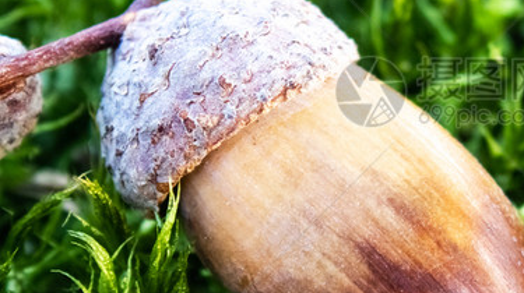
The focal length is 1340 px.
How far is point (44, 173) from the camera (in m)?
0.087
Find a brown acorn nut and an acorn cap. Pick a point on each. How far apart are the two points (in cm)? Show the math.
Brown acorn nut: at (329, 201), depth ≈ 7.2 cm
Acorn cap: at (207, 78), depth ≈ 7.3 cm
Gap in the image plane ≈ 0.9 cm
Depth gap = 7.3 − 7.2 = 0.1 cm
Distance = √(gap in the image plane² + depth gap²) = √(0.9² + 0.1²) = 0.9 cm
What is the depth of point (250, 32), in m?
0.074
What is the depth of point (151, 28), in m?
0.075
